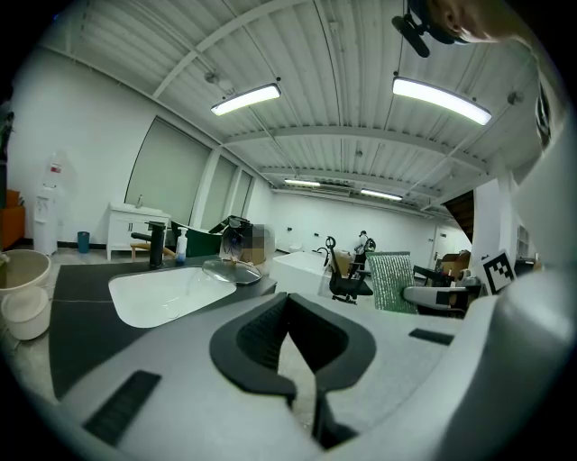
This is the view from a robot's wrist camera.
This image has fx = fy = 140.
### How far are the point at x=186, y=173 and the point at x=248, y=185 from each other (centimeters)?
238.2 cm

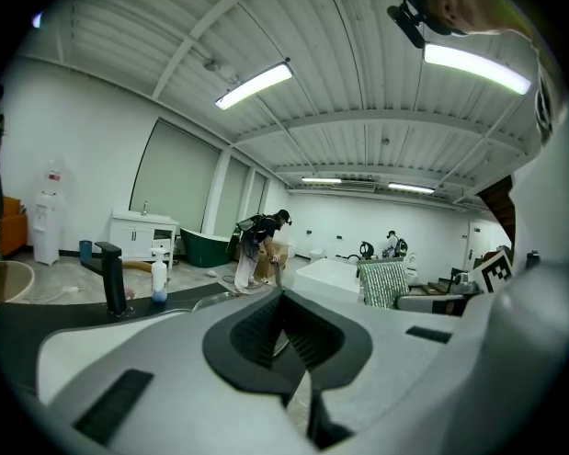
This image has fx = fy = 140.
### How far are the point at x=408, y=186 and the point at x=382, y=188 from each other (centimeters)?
128.6 cm

